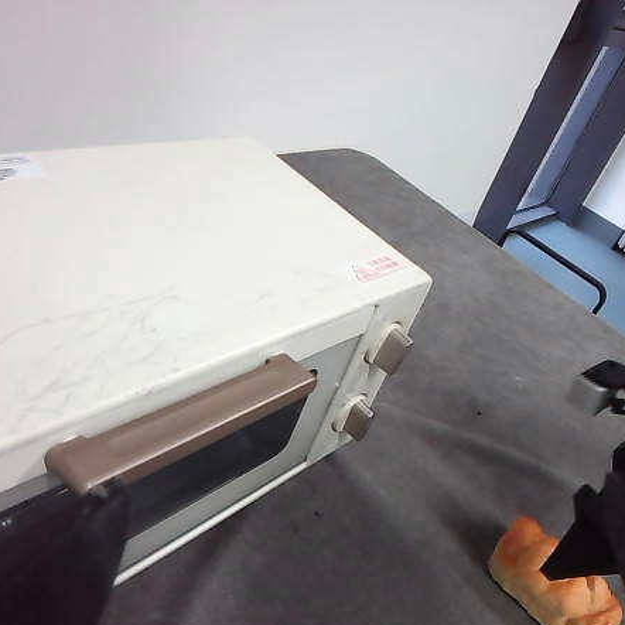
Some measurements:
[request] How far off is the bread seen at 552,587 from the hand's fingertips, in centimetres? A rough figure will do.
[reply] 43 centimetres
